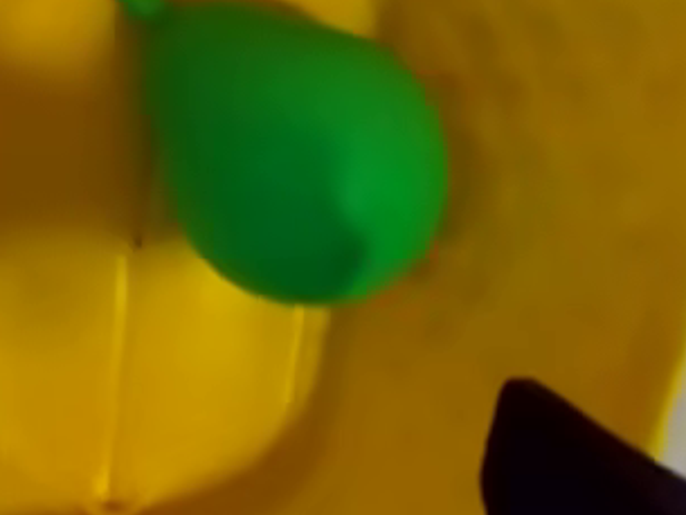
point (226,333) range from camera	24.0 cm
Distance (point (43,7), the pear at (298,142))	7.8 cm
camera-to-pear at (298,142) distance	17.4 cm
